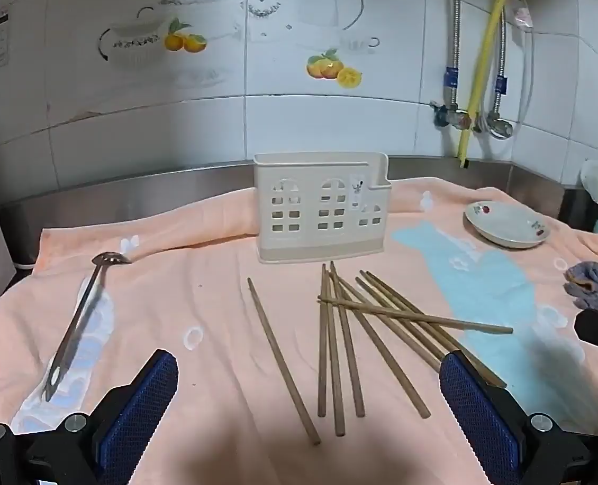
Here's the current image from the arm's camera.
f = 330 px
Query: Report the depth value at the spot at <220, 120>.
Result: 0.485 metres
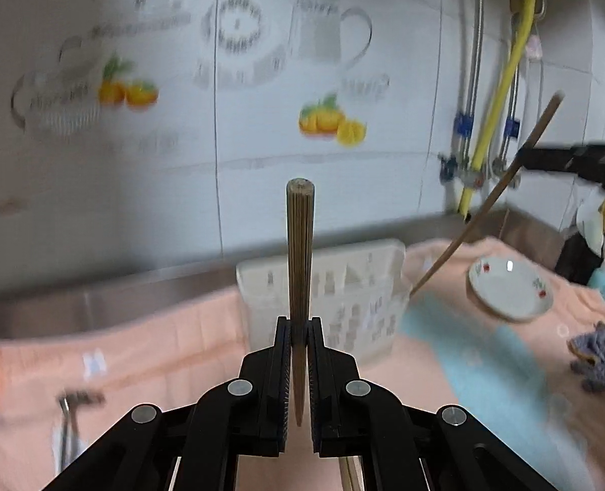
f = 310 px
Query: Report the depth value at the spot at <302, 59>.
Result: 0.309 metres
